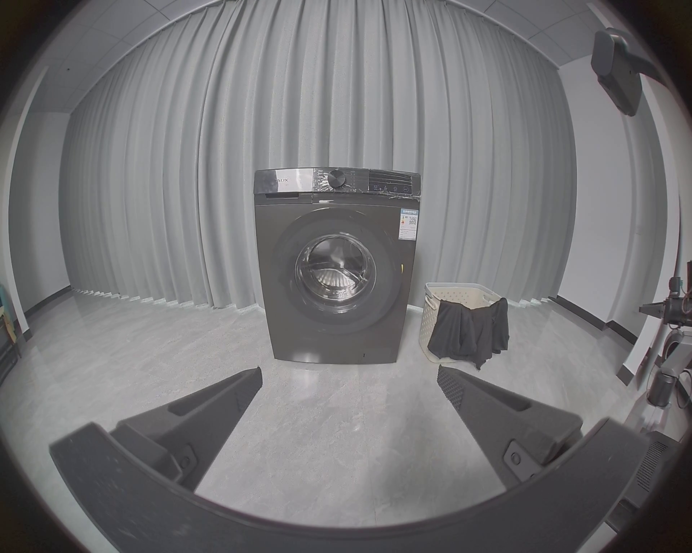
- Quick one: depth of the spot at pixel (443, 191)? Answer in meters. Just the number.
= 1.095
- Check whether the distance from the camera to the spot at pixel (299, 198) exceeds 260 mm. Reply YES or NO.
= YES
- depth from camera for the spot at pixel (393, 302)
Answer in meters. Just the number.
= 0.698
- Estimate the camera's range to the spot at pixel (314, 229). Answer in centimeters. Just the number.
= 65.4
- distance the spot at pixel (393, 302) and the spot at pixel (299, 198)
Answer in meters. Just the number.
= 0.512
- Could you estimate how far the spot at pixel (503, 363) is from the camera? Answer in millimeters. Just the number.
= 788
